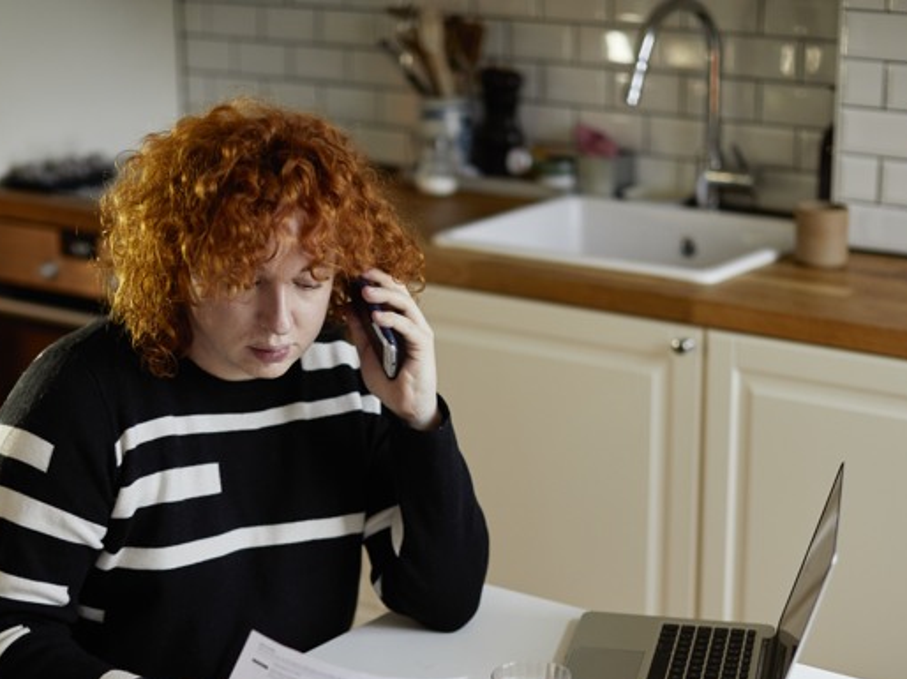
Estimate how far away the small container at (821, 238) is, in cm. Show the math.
Edges: (820, 201), (820, 268)
Real size: about 12.5 cm
Apparent size = 268 - 201 = 67 px
Focal length: about 1680 px
Distance from the camera = focal length * real size / apparent size = 1680 * 12.5 / 67 = 313.4 cm
